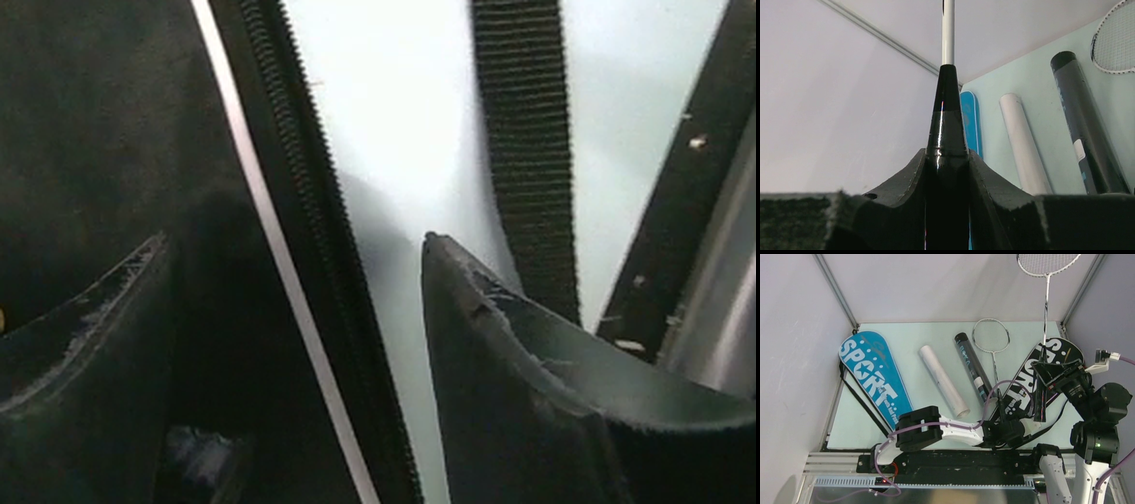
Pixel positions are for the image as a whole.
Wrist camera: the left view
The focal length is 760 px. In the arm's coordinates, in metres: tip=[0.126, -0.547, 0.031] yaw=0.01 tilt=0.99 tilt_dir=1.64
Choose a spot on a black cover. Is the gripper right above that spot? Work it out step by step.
Black cover: pixel (14, 4)
Going straight down, the gripper lands at: (304, 255)
Gap right in the picture ≈ -0.063 m
Gap up in the picture ≈ 0.056 m
Picture right, in the arm's axes = (cos(yaw), sin(yaw)) = (cos(0.01), sin(0.01)) = (1.000, 0.010)
Picture up, in the arm's axes = (-sin(yaw), cos(yaw)) = (-0.010, 1.000)
Move = gap right · picture right + gap up · picture up = -0.063 · (1.000, 0.010) + 0.056 · (-0.010, 1.000) = (-0.064, 0.055) m
New position = tip + move = (0.126, -0.547) + (-0.064, 0.055) = (0.062, -0.492) m
Distance to move = √((-0.064)² + 0.055²) = 0.084 m
Lined up (within 0.02 m)? 0.084 ≥ 0.02, so no
